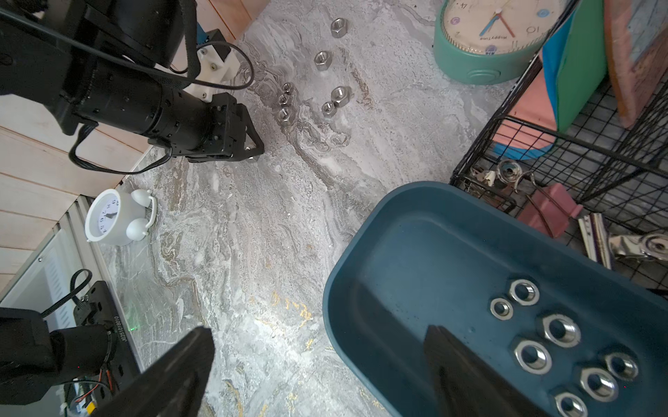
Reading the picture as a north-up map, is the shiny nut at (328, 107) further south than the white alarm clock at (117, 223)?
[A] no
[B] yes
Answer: [A]
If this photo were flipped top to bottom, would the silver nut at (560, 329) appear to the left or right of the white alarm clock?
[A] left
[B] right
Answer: [B]
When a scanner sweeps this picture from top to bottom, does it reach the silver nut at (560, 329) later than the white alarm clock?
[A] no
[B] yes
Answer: [B]
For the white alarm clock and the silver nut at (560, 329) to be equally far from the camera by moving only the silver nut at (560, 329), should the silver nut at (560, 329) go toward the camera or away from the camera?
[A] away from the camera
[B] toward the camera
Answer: [A]
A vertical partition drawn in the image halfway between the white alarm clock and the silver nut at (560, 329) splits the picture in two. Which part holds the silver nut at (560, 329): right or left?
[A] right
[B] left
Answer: [A]
